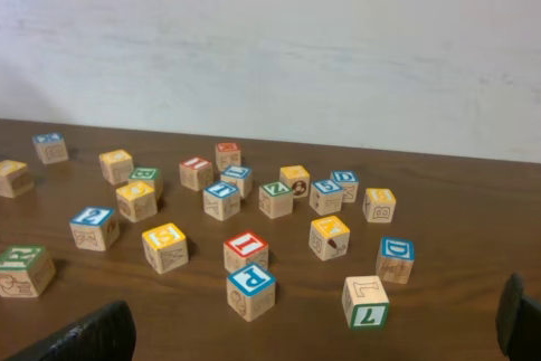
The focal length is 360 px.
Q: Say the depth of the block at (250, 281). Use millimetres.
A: It's 292 mm away.
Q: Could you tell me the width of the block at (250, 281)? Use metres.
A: About 0.041 m across.
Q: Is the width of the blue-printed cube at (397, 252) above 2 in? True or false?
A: false
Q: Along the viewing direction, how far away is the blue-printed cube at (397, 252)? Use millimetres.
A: The blue-printed cube at (397, 252) sits about 343 mm away.
